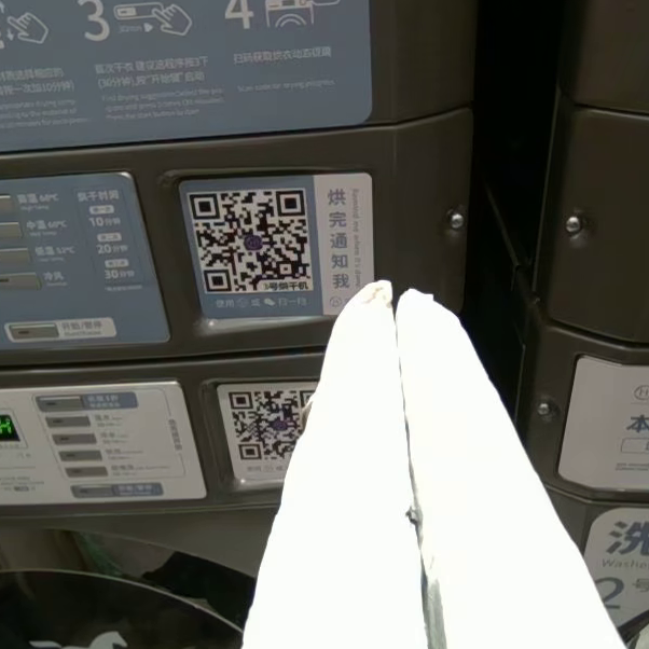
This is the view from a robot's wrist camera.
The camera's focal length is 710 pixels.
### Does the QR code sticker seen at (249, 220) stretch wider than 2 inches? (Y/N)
Y.

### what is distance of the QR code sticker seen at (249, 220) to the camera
15 inches.

